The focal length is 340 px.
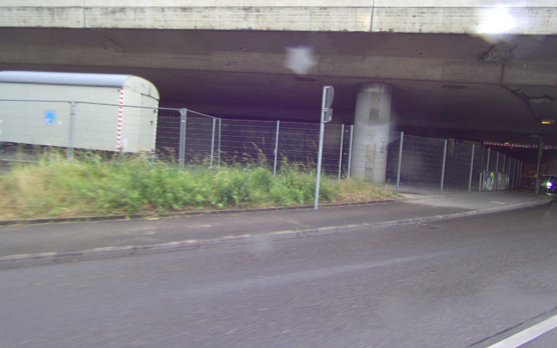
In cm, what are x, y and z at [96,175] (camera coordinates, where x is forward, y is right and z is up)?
(785, -421, -4)

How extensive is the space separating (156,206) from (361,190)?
21.3ft

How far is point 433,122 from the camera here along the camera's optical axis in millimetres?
28613

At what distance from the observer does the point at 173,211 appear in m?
7.47

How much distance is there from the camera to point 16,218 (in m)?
6.08

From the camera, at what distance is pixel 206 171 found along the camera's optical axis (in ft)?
29.8

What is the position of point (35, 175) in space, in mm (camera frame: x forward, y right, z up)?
(7313, -5277, -22)

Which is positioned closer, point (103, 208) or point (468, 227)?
point (103, 208)

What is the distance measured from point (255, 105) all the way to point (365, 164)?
57.0ft

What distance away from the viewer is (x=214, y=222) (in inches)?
273

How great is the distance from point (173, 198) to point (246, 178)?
1858 millimetres

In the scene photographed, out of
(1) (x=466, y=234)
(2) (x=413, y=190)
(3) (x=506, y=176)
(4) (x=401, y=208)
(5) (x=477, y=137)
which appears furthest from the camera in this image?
(5) (x=477, y=137)

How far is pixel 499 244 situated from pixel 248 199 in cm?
538

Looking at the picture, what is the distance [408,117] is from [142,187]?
1016 inches

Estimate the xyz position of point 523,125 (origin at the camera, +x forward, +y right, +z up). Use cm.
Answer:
(2739, 1904, 360)

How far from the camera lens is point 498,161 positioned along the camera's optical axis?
70.4 ft

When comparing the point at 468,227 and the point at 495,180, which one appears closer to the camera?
the point at 468,227

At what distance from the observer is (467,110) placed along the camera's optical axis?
2172 centimetres

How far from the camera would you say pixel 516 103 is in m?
18.1

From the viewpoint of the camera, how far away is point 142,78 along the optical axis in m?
11.6

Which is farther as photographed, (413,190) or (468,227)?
(413,190)

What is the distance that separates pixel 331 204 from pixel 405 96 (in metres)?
11.6

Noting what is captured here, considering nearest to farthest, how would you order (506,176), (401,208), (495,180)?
(401,208), (495,180), (506,176)
